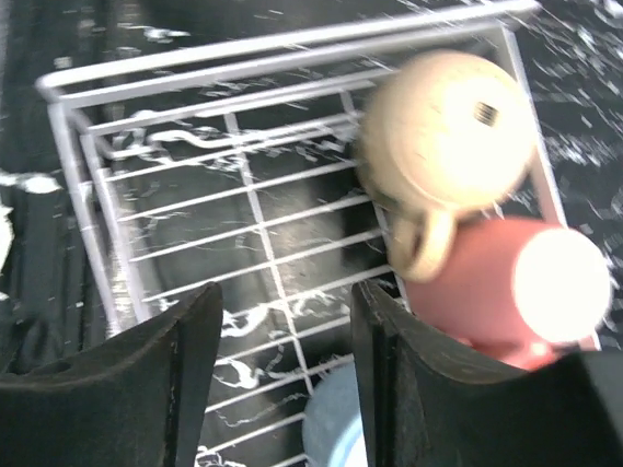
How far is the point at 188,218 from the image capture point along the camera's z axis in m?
0.319

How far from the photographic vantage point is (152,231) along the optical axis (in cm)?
31.3

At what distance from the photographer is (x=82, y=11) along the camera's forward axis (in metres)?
0.314

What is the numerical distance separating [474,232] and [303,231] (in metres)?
0.133

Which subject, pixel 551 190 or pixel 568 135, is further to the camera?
pixel 568 135

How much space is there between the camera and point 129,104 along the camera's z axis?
315 millimetres

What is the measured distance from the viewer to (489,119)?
22.8 centimetres

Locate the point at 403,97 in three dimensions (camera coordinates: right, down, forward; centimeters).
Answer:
(4.9, -7.2, 22.9)

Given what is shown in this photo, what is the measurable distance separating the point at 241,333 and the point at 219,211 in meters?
0.093

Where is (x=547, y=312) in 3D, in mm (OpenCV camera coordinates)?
(117, 39, 212)

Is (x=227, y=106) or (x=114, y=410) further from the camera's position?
(x=227, y=106)

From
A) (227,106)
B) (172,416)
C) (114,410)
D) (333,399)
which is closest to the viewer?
(114,410)

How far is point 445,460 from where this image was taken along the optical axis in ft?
0.214

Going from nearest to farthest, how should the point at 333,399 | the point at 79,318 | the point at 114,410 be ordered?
the point at 114,410 < the point at 333,399 < the point at 79,318

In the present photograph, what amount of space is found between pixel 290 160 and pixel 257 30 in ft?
0.348

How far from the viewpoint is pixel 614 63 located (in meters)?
0.418

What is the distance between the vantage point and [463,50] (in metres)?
0.380

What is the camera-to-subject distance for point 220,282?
0.322 meters

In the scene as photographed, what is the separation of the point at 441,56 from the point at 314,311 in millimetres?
199

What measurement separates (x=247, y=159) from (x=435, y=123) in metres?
0.157

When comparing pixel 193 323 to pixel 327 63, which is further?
pixel 327 63

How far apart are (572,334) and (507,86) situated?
0.437 feet

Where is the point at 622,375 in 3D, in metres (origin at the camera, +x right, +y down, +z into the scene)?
(0.025, 0.012, 0.035)
